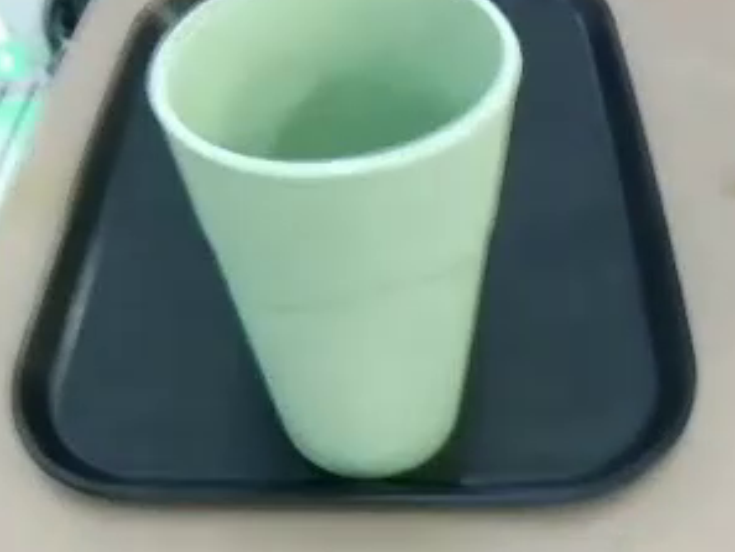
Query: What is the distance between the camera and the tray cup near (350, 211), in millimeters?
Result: Its depth is about 194 millimeters.
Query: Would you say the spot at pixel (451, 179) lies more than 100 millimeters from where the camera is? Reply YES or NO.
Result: YES
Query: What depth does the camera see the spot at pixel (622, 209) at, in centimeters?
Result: About 38.9 centimeters.
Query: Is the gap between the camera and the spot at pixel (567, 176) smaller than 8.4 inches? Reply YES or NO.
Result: NO
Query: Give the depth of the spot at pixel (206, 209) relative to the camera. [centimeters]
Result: The spot at pixel (206, 209) sits about 21.4 centimeters away.
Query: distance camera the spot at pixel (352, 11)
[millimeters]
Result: It's roughly 245 millimeters from the lens.
